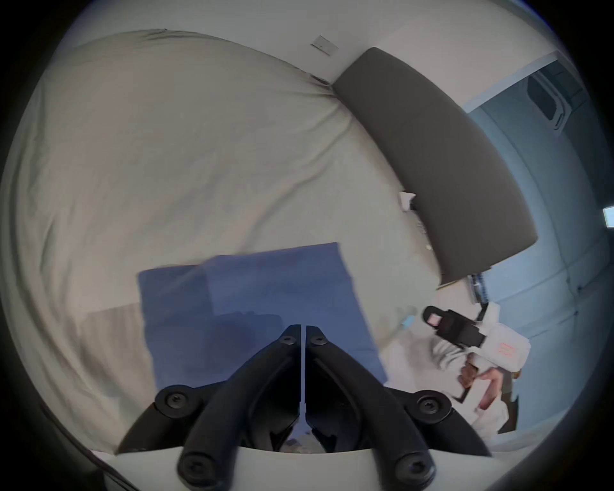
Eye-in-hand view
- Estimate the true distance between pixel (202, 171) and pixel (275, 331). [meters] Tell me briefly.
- 0.212 meters
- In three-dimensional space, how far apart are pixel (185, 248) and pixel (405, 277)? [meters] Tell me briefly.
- I'd say 0.447 meters.
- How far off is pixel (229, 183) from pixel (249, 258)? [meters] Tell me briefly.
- Roughly 0.106 meters.
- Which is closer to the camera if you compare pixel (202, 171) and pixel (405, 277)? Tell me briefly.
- Pixel (202, 171) is in front.
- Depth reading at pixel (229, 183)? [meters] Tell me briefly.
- Somewhere near 0.215 meters.
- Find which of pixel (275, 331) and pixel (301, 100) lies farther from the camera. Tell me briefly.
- I'd go with pixel (301, 100).
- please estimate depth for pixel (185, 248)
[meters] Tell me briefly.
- Maybe 0.156 meters.
